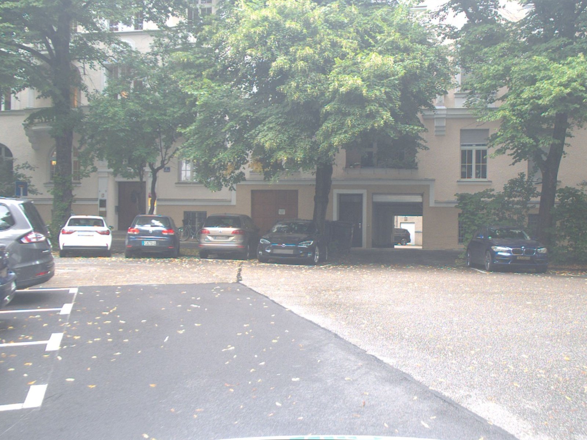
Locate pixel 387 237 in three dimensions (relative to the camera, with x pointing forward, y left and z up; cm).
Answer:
(4065, -648, -113)

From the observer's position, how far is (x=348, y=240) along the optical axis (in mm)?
24833

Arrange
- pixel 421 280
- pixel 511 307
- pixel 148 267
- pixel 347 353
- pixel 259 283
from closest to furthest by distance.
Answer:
pixel 347 353
pixel 511 307
pixel 259 283
pixel 421 280
pixel 148 267

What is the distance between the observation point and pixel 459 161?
113 ft

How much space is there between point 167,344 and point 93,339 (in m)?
1.00

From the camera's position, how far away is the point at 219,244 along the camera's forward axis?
66.8ft

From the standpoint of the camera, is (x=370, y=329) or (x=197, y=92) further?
(x=197, y=92)

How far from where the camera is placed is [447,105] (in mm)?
28506

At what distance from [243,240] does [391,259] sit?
6.41 m

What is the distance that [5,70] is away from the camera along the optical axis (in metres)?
19.8

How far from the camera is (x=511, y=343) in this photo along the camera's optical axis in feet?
23.3

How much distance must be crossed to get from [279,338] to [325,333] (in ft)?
2.14

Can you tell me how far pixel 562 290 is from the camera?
12162 millimetres

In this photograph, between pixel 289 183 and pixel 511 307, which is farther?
pixel 289 183

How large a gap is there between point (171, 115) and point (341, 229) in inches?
327

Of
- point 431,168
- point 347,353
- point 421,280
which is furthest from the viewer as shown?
point 431,168

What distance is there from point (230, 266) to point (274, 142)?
3714 millimetres

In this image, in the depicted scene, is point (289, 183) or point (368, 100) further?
point (289, 183)

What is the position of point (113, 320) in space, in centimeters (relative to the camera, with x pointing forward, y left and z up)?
(847, 256, -136)

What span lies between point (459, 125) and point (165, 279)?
19.2 meters

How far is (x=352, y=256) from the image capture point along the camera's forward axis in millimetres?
24005

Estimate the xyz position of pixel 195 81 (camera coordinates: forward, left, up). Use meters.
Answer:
(20.49, 3.37, 4.57)

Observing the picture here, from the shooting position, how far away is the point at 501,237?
61.2 feet
